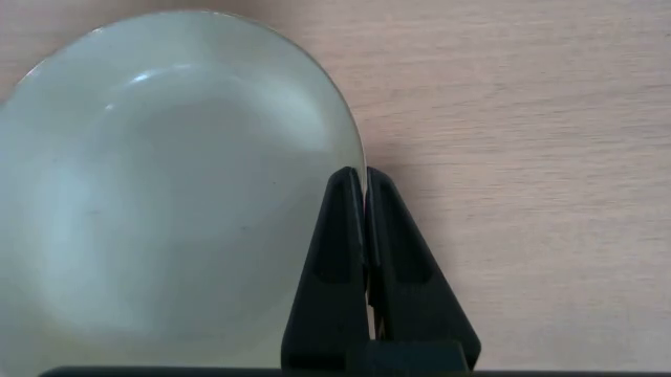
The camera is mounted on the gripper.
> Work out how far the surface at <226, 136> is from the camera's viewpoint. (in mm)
about 170 mm
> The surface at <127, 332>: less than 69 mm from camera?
no
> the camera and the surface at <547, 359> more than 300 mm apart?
no
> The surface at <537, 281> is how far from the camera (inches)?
about 5.4 in
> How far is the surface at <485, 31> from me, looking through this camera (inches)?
about 6.4 in
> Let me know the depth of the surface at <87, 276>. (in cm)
about 15.6 cm
